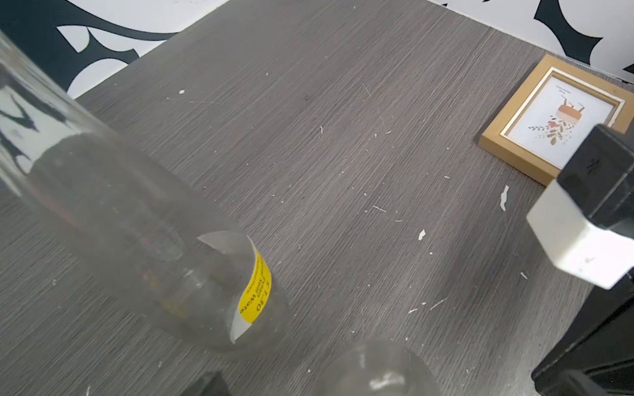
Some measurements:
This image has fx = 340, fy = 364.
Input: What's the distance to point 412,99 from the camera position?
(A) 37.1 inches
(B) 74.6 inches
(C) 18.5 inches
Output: (C) 18.5 inches
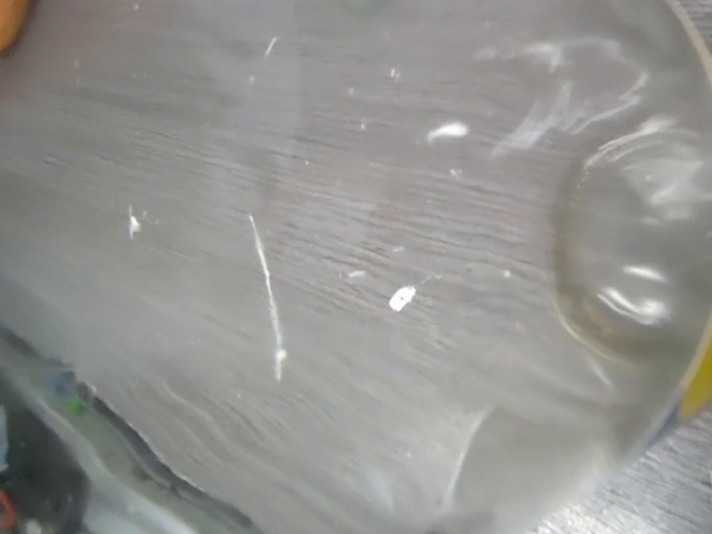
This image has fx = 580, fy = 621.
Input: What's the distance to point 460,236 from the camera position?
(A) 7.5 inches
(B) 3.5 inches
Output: (A) 7.5 inches
